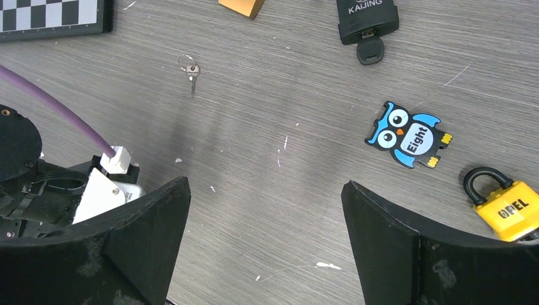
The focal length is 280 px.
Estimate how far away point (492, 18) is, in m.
0.259
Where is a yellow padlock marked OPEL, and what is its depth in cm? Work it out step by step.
Position in the image: (505, 203)
Edge pixels: (482, 219), (523, 183)
Size in the image = sqrt((523 - 482)^2 + (219 - 183)^2) = 55 px
True size: about 4.5 cm
Depth = focal length * true size / size in the image = 280 * 4.5 / 55 = 22.9 cm
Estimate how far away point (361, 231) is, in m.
0.118
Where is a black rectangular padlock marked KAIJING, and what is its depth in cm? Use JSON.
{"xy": [368, 19], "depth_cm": 26.9}
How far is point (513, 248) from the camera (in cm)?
4.5
